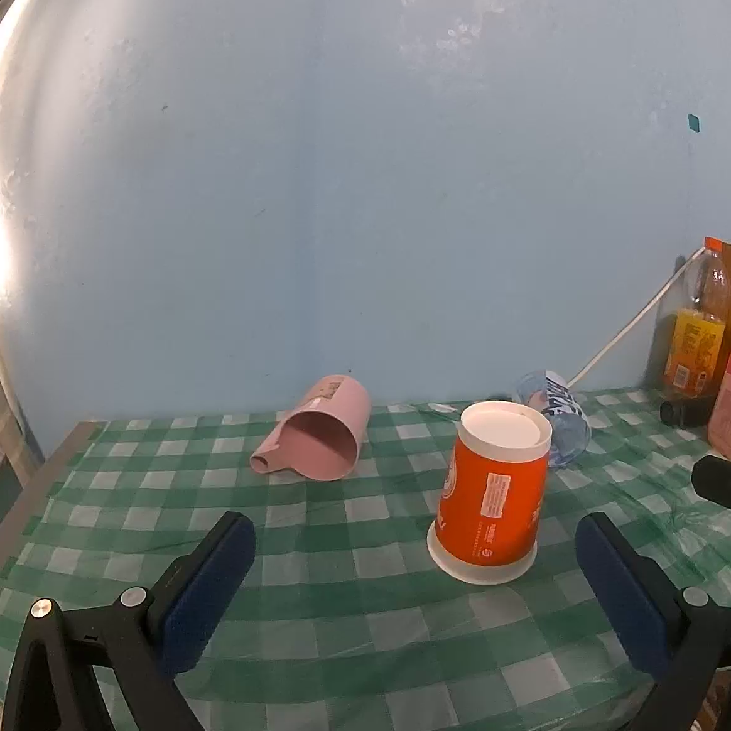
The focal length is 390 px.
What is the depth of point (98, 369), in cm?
38.6
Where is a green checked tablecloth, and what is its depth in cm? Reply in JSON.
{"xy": [353, 606], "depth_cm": 22.9}
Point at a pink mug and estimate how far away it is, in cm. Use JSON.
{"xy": [322, 440], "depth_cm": 37.3}
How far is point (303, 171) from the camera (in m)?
0.351
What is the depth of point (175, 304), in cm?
38.2
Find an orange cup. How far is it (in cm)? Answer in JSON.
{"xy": [490, 498], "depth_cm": 22.7}
